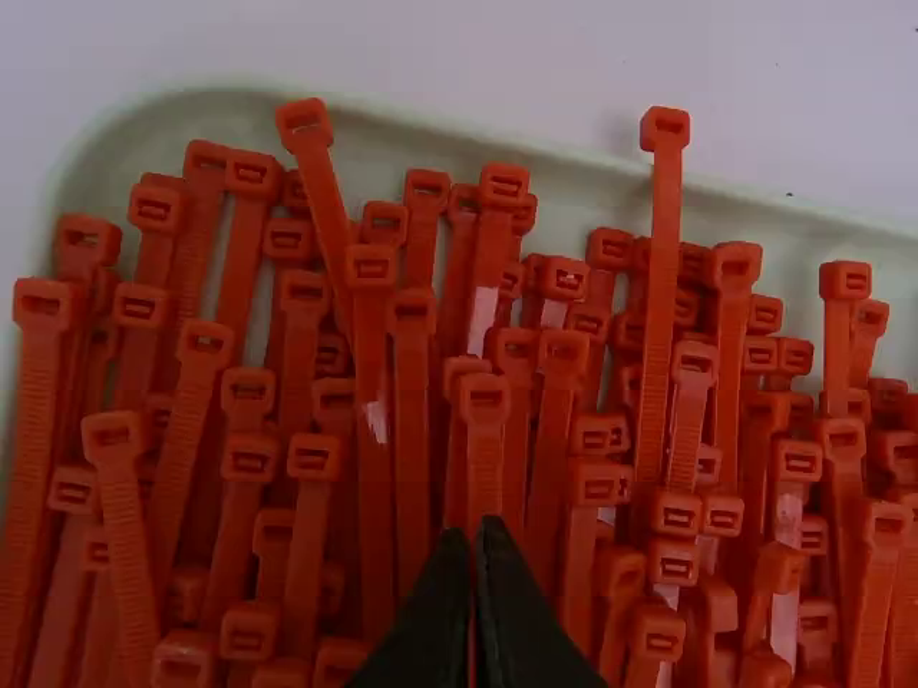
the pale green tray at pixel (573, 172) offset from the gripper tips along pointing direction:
5.3 centimeters
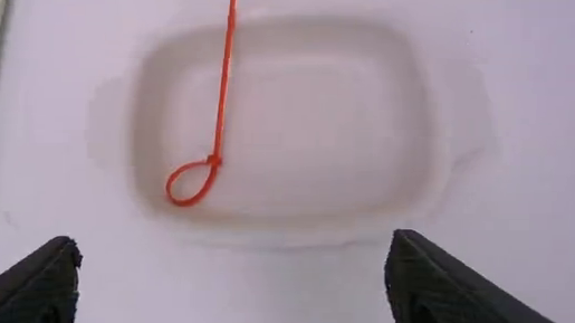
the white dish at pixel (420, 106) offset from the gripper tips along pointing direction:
16.6 centimeters
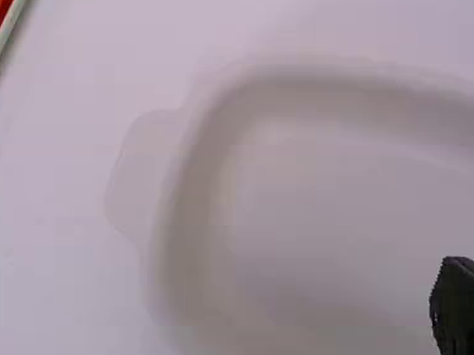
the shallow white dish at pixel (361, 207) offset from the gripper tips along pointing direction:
12.5 centimeters
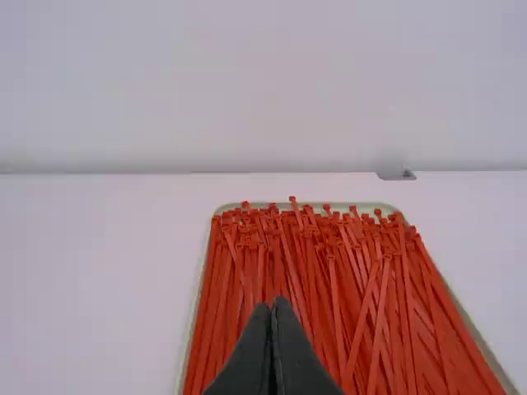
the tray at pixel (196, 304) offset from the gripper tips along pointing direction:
17.0 centimeters
